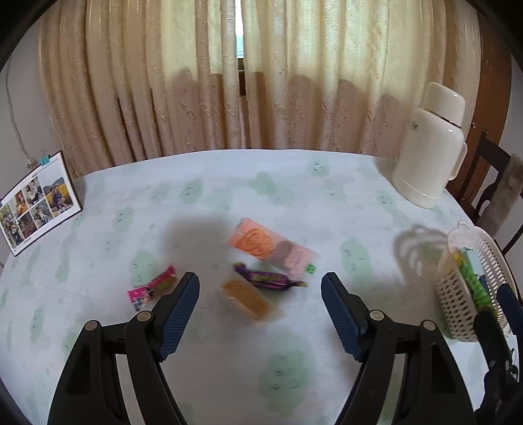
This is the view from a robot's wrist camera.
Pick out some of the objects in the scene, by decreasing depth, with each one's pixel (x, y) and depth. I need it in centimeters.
- orange pink snack packet: [249, 236], 25.3 cm
- purple wrapped candy: [269, 280], 21.1 cm
- brown wafer snack: [242, 291], 19.7 cm
- pink wrapped candy: [138, 297], 18.6 cm

